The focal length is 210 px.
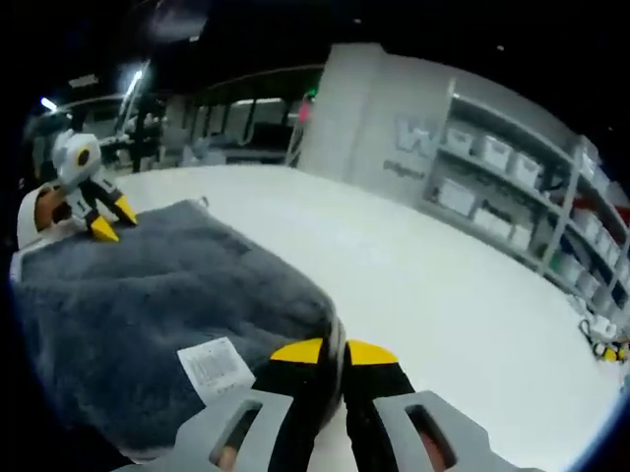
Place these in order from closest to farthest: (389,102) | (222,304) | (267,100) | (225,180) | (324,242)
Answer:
(222,304) < (324,242) < (225,180) < (389,102) < (267,100)

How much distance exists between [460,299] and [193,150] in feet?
9.14

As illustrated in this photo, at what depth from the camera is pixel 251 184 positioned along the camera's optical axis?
0.54 m

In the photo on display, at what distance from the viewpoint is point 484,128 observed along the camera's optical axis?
1623mm

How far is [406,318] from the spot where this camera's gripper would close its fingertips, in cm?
9.9

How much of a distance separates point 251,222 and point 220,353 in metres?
0.23

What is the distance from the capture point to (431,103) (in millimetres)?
1892

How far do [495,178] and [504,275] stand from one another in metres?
2.19

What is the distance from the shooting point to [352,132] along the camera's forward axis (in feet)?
7.58

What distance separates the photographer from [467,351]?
15.9 centimetres

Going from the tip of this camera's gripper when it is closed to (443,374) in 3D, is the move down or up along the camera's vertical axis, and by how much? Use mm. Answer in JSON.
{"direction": "down", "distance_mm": 56}

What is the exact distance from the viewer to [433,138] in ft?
6.69

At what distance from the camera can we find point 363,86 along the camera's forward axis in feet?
6.68

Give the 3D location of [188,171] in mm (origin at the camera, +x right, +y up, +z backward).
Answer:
(-470, 246, -560)

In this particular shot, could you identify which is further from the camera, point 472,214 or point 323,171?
point 323,171

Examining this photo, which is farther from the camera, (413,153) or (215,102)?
(215,102)

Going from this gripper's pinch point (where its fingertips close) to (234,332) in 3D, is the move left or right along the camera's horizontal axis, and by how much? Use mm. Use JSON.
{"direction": "left", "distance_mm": 80}

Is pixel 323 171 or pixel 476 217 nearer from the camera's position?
pixel 476 217

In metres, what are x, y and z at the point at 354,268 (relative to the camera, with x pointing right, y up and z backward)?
(0.035, -0.031, -0.264)

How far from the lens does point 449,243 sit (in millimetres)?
513

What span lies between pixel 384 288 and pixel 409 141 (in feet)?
8.26

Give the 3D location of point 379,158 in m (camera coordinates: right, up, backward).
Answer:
(0.645, 1.068, -2.402)

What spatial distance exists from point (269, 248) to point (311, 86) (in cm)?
382.9

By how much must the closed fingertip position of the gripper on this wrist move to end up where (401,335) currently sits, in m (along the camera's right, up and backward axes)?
(0.056, -0.029, -0.043)

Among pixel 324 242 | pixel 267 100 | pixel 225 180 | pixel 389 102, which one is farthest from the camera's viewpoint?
pixel 267 100

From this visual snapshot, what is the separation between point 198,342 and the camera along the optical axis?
0.11 metres
